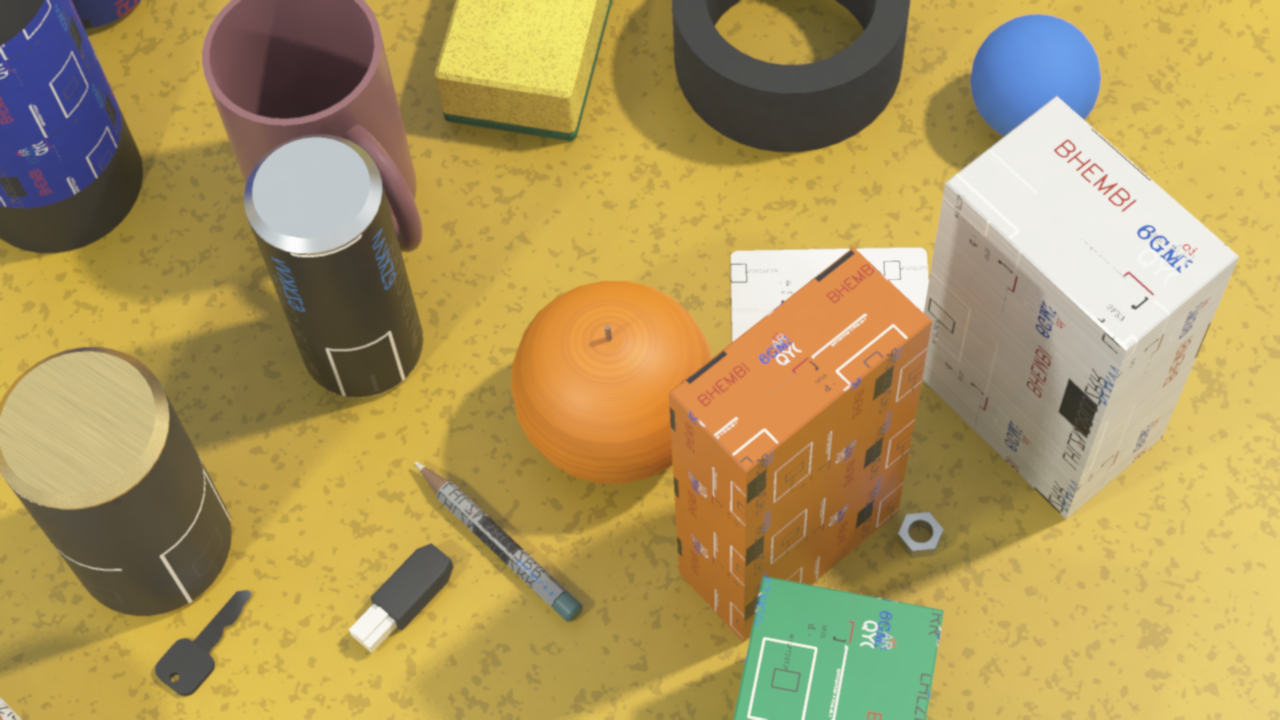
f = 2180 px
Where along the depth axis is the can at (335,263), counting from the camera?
83.1cm.

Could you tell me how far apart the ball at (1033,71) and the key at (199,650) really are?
42.7cm.

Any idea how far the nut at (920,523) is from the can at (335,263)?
26.3cm.

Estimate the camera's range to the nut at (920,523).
89.8cm.

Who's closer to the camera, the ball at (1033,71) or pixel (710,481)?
Pixel (710,481).

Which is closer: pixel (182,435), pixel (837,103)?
Pixel (182,435).

